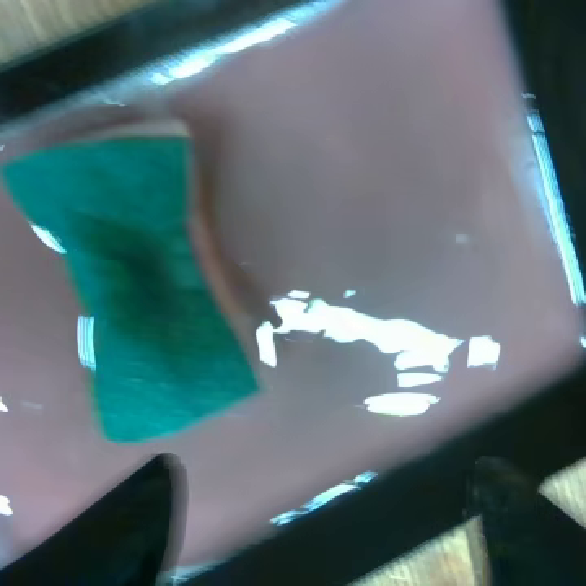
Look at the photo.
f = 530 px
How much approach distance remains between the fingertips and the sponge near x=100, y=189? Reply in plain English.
2.7 in in the pointing direction.

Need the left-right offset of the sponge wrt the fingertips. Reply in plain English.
Close to 2.4 in left.

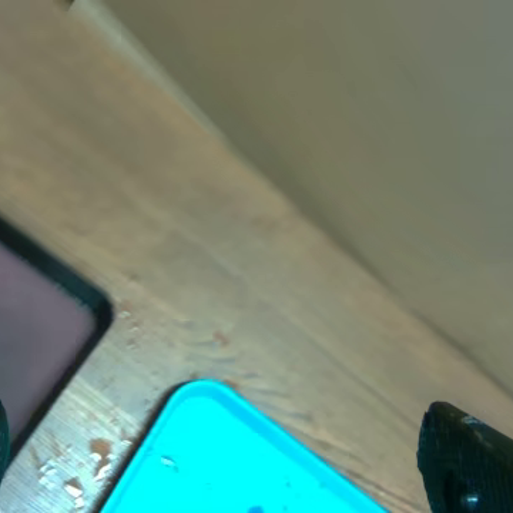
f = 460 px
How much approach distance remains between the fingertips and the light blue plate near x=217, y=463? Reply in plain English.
9.7 in in the pointing direction.

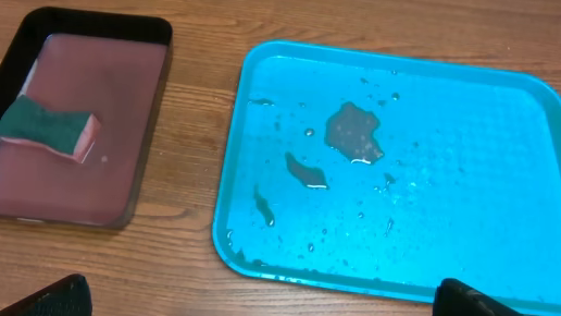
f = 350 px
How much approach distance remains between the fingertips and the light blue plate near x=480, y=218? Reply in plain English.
10.1 in in the pointing direction.

